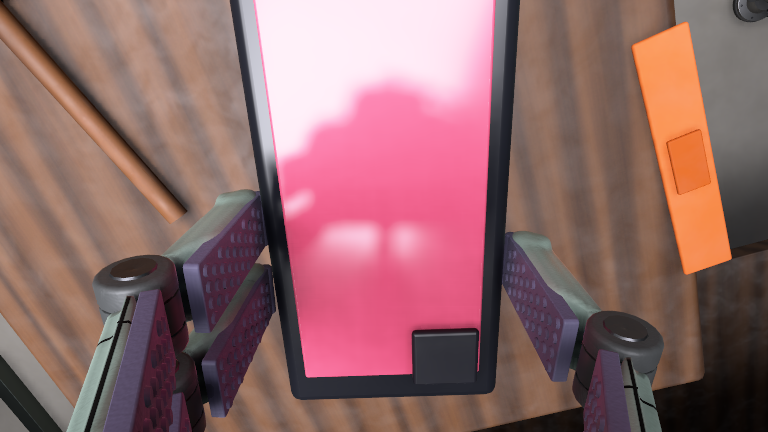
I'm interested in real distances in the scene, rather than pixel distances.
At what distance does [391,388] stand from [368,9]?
0.400ft

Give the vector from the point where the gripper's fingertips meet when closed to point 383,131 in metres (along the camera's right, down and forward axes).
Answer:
(-0.001, -0.041, -0.013)

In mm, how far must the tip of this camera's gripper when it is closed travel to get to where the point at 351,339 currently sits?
29

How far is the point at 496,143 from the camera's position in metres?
0.12

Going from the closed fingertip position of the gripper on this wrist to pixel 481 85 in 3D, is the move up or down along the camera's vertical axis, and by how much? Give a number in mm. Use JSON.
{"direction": "up", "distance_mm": 53}

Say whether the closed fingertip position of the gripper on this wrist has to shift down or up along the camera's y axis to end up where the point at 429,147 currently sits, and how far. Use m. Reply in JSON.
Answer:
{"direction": "up", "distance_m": 0.037}

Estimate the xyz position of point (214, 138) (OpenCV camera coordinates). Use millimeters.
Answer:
(-171, -78, 438)

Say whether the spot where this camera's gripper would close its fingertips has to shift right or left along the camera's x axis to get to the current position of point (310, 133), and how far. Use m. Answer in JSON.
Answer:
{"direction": "left", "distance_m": 0.021}

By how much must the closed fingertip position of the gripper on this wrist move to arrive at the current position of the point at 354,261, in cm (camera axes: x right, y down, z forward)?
(-1.0, -0.4, 0.2)

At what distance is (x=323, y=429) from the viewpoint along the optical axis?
0.58m

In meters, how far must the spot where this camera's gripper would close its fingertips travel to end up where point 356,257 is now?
0.01

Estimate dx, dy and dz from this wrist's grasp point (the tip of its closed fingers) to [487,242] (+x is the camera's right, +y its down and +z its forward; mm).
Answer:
(31, -10, 2)

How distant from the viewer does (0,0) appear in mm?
388

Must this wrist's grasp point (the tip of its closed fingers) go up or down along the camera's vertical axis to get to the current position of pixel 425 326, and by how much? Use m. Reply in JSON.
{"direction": "down", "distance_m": 0.018}

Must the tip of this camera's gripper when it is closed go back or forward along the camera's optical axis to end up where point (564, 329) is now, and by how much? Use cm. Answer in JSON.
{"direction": "back", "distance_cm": 3.4}

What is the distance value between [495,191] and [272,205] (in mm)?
66

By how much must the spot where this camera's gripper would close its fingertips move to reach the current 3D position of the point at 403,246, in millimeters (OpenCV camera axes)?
(5, -9, 0)

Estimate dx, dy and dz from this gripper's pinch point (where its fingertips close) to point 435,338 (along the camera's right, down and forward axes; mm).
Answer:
(16, 21, 9)

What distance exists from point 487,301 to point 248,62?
0.330ft

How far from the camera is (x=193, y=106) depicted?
42.7 centimetres
